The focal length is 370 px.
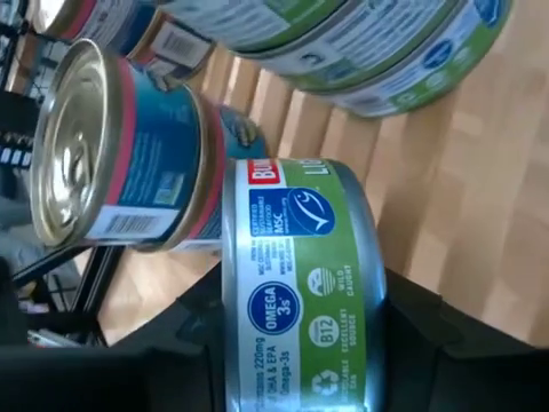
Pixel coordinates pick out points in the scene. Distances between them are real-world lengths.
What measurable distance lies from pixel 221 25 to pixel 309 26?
0.022 m

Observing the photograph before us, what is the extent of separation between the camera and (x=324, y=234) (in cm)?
7.9

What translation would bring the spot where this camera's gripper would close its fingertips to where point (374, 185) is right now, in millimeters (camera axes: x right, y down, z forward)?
(33, -27, 45)

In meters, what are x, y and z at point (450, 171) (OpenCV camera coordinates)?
(0.063, -0.013, 0.135)

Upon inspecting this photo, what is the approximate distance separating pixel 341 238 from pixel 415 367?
0.092 ft

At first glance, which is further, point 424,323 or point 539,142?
point 539,142

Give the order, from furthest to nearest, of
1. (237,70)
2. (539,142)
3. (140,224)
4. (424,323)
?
(237,70) > (140,224) > (539,142) > (424,323)

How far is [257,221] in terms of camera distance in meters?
0.080

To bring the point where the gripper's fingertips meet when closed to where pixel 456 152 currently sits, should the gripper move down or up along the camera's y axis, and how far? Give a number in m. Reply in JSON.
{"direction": "up", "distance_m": 0.038}

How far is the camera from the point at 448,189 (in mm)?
135

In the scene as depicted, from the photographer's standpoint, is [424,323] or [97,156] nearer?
[424,323]

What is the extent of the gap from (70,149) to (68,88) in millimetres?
27

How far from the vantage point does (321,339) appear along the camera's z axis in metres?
0.071

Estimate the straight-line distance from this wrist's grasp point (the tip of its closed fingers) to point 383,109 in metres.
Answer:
0.070

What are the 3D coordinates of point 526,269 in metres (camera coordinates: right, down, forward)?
(0.079, 0.020, 0.117)

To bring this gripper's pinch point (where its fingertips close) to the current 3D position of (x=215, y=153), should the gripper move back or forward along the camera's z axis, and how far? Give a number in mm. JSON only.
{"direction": "forward", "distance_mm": 50}

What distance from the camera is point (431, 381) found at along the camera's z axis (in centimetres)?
6.4

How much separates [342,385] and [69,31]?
0.210 metres

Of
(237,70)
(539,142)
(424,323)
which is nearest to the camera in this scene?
(424,323)

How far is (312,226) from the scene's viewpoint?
0.080 metres

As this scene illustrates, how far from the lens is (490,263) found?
12.4 cm

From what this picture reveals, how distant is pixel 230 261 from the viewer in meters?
0.075

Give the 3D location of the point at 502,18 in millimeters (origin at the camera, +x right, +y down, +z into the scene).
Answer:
(73, -60, 119)

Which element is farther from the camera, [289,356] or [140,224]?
[140,224]

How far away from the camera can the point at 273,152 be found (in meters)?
0.190

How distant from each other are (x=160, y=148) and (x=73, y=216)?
0.137ft
